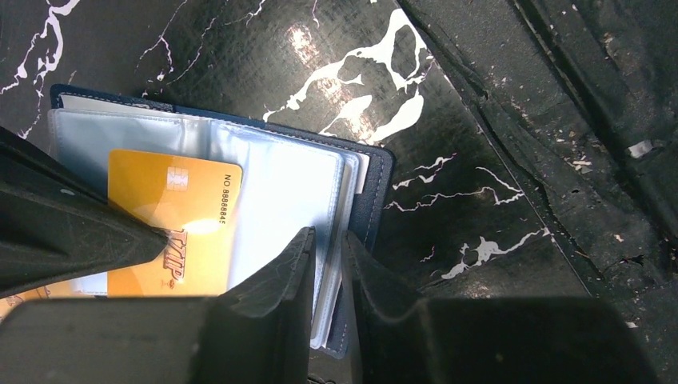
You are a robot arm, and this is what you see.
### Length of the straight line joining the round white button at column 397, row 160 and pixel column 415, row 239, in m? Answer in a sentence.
I don't see a round white button.

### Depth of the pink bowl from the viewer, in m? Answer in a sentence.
I don't see the pink bowl anywhere in the frame.

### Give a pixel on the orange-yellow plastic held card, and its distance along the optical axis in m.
column 172, row 216, 0.153 metres

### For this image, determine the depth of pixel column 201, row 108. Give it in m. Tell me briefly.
0.161 metres, roughly.

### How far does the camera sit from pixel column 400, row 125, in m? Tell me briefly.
Estimated at 0.137 metres.

